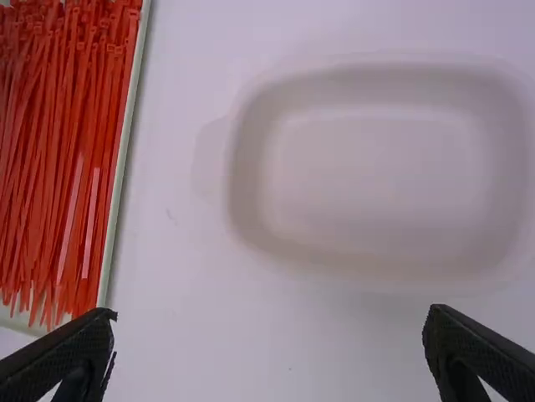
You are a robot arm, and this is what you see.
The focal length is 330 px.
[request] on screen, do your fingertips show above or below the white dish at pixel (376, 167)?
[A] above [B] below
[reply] B
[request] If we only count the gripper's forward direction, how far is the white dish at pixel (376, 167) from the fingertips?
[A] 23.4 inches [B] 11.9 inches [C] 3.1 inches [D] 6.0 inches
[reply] D
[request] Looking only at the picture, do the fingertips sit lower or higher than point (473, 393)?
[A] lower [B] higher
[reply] B
